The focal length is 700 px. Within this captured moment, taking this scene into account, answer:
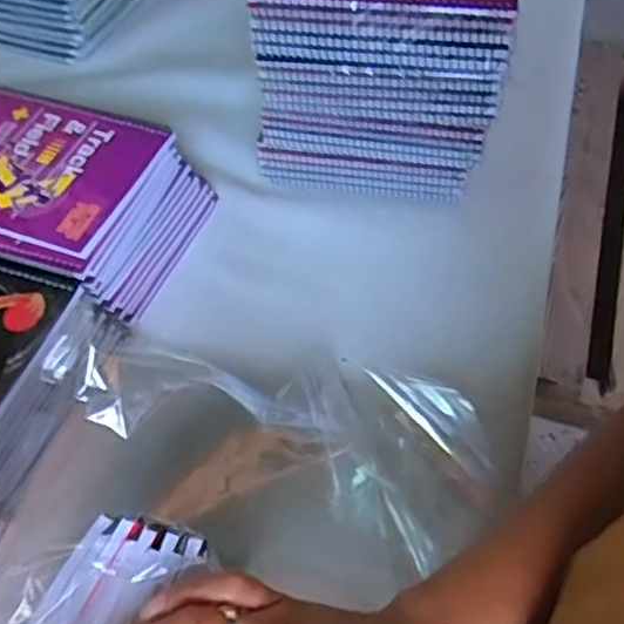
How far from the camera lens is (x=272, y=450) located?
1.791 ft

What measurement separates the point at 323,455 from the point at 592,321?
946 millimetres

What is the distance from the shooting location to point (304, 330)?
0.642 meters

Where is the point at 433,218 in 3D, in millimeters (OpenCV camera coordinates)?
(116, -89, 655)

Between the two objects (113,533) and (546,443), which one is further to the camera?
(546,443)

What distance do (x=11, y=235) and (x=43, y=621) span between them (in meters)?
0.350

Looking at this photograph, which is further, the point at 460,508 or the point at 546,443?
the point at 546,443

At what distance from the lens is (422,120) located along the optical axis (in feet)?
1.864

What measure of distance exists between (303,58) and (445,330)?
0.282 meters

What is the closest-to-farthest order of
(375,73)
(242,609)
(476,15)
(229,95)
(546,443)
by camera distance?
(242,609) < (476,15) < (375,73) < (229,95) < (546,443)

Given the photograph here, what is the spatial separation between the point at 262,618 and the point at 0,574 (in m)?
0.295

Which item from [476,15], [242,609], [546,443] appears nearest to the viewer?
[242,609]

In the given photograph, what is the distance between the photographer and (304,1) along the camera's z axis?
1.614 ft

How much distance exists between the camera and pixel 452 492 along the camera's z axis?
0.511m

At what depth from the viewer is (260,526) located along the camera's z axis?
0.534 m

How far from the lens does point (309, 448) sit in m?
0.546

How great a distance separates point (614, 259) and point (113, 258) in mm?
1139

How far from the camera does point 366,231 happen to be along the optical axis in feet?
2.136

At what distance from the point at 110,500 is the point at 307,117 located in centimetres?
33.9

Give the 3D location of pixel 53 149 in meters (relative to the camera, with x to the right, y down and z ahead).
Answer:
(-0.226, -0.143, 0.615)

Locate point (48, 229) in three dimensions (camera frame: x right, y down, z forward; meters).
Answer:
(-0.205, -0.066, 0.556)

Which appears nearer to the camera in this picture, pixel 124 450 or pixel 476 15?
pixel 476 15

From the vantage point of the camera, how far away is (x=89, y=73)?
2.703ft
